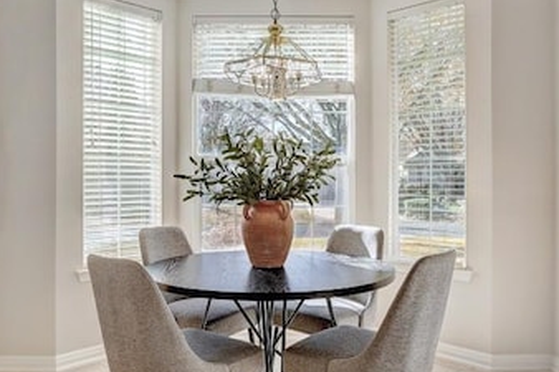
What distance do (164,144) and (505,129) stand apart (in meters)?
2.30

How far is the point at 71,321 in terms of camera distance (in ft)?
10.6

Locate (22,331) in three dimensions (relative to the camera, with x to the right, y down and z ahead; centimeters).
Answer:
(-159, 90, 316)

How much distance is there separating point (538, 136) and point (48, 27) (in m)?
3.11

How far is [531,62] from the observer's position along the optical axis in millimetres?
3167

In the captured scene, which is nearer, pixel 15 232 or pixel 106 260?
pixel 106 260

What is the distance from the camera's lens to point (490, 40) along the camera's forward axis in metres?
3.19

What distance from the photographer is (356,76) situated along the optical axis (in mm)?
3825

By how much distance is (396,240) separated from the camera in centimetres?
368

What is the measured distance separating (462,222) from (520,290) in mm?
538

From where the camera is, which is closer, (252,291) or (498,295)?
(252,291)

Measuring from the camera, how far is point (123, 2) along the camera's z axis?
347 centimetres

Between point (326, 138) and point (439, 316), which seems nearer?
point (439, 316)

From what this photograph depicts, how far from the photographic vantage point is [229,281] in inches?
78.7

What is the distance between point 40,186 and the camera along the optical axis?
316 centimetres

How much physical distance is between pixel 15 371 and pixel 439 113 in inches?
125

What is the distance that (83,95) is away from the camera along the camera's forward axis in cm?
328

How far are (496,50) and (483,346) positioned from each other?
1858 mm

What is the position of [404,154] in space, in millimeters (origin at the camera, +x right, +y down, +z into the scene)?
(895, -225, 3654)

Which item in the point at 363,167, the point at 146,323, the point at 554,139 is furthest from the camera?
the point at 363,167

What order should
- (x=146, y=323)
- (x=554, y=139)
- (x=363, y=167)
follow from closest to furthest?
1. (x=146, y=323)
2. (x=554, y=139)
3. (x=363, y=167)

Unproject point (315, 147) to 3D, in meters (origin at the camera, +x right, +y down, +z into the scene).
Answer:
(0.27, -0.29, 3.85)

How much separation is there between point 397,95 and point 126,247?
2.20 meters
